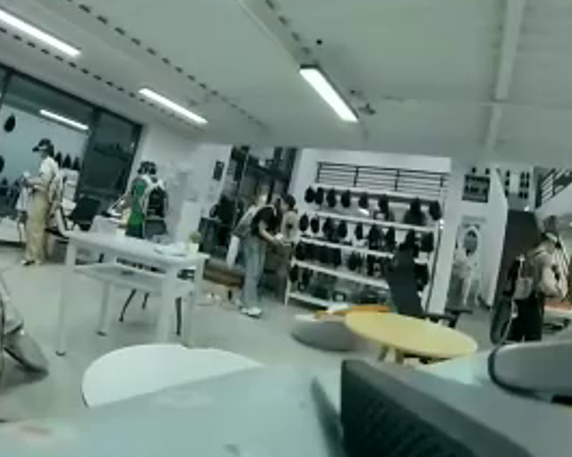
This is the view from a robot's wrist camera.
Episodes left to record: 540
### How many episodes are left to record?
540 episodes

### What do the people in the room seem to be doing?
Browsing in a shop

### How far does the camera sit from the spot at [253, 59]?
~11.2 ft

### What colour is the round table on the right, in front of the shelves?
Yellow

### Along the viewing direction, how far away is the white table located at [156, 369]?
~2.5 ft

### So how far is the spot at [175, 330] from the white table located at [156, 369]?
~7.1 ft

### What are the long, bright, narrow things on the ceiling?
Strip lights

